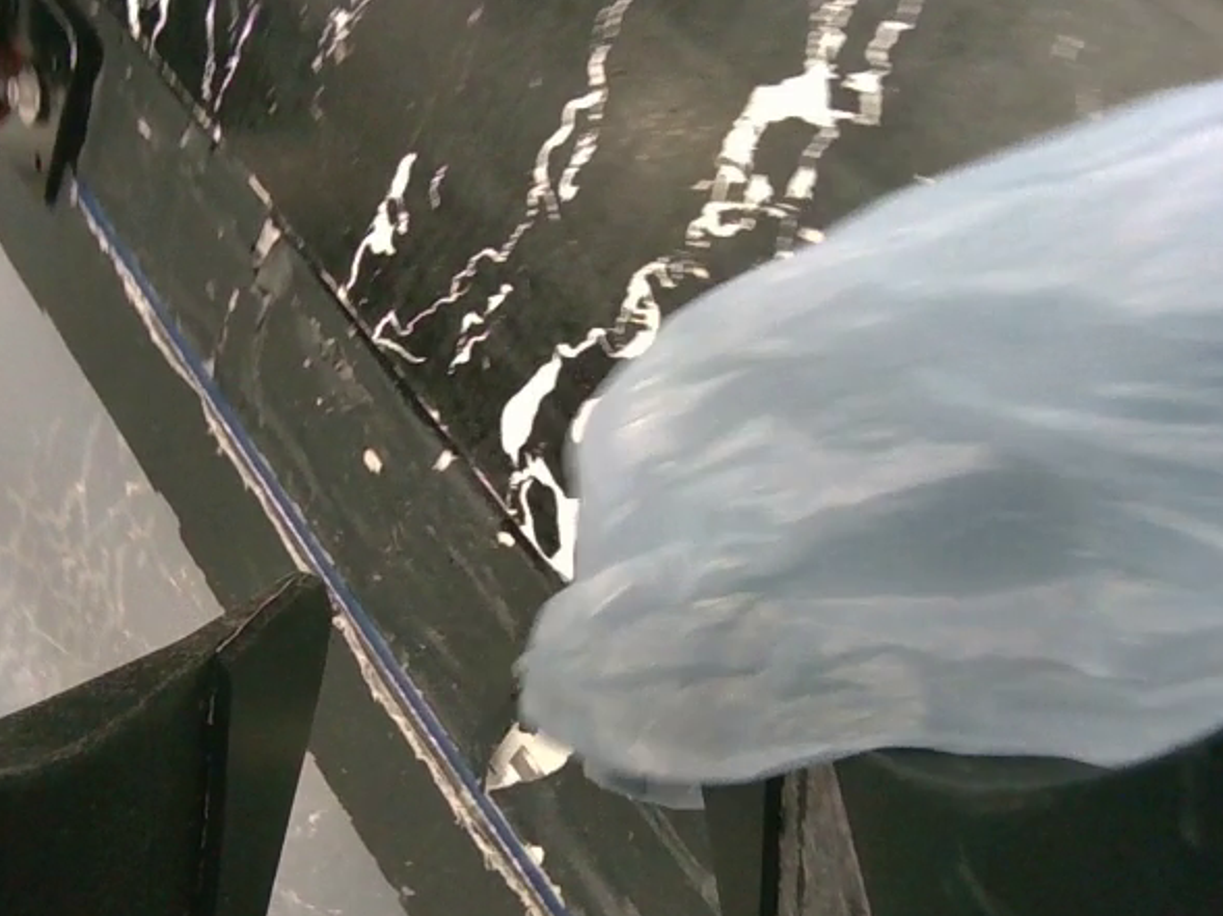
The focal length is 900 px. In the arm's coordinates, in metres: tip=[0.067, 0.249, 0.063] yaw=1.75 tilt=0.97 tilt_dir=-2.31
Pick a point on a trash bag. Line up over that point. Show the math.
Trash bag: pixel (999, 468)
Spot straight below the gripper: (667, 542)
Offset right in the image ≈ 0.065 m
Offset up in the image ≈ 0.022 m
Image right, in the arm's axes = (cos(yaw), sin(yaw)) = (cos(1.75), sin(1.75)) = (-0.178, 0.984)
Image up, in the arm's axes = (-sin(yaw), cos(yaw)) = (-0.984, -0.178)
Move = offset right × image right + offset up × image up = 0.065 × (-0.178, 0.984) + 0.022 × (-0.984, -0.178) = (-0.033, 0.060) m
New position = tip + move = (0.067, 0.249) + (-0.033, 0.060) = (0.034, 0.309) m
Length of the move = √((-0.033)² + 0.060²) = 0.068 m
Lined up before the move (within 0.02 m)? 0.068 ≥ 0.02, so no
